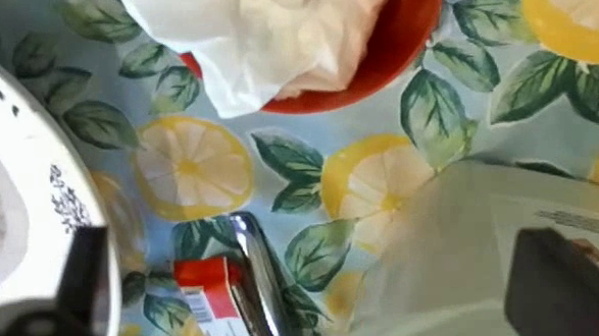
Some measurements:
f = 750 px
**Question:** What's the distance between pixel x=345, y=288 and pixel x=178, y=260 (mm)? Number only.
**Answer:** 108

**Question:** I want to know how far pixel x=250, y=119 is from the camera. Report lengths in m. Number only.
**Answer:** 0.431

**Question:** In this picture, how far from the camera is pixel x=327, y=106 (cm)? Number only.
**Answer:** 34.1

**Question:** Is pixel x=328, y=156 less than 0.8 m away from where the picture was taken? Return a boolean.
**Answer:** True

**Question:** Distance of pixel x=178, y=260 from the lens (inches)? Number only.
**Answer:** 19.0

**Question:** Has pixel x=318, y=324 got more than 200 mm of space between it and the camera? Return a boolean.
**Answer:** True

